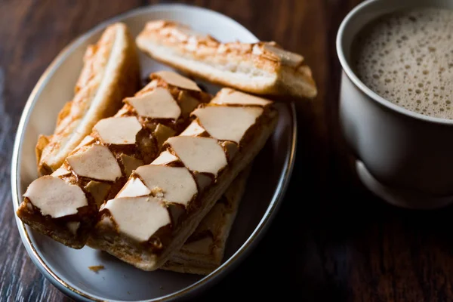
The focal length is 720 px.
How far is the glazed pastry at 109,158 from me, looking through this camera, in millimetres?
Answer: 304 mm or so.
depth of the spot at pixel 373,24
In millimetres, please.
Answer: Roughly 333 mm.
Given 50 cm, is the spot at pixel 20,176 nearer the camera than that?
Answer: Yep.
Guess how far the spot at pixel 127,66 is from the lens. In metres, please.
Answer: About 0.362 m.
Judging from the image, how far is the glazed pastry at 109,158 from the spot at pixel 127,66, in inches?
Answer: Somewhere around 2.9 in.
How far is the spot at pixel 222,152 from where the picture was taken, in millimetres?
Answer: I'd say 306 mm.
